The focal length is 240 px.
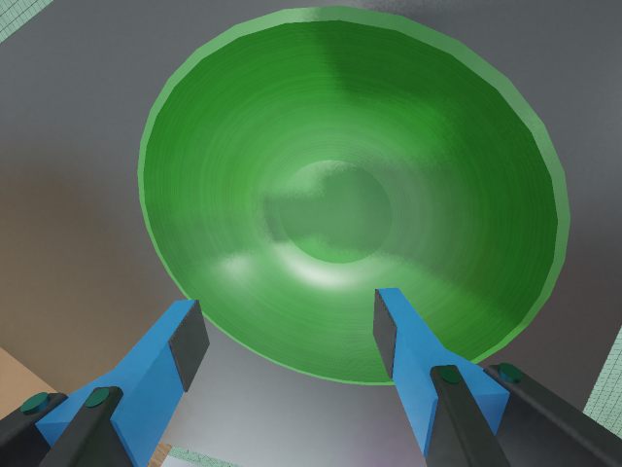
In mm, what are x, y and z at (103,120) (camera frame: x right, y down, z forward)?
(-150, -82, 174)

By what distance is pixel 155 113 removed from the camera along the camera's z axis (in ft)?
0.311

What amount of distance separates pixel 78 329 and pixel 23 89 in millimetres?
378

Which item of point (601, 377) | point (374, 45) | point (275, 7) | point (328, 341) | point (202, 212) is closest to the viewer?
point (374, 45)

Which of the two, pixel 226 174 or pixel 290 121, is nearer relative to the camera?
pixel 290 121

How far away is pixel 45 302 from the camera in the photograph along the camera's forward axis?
372mm

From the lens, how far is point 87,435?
5.0 centimetres

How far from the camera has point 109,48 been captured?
0.146 m

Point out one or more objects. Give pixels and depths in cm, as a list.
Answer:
- bowl [351, 189]: 14.6 cm

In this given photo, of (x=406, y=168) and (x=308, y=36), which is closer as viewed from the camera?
(x=308, y=36)

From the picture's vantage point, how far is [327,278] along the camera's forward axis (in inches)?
7.25

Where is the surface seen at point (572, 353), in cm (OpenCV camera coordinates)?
(18.3, 8.4, 16.7)

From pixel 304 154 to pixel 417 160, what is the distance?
6.2 centimetres

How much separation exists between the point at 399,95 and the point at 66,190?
293 millimetres

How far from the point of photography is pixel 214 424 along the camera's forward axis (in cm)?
45.3

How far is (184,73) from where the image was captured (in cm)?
8.4

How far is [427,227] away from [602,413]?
1.821 metres

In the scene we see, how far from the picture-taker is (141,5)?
0.130m
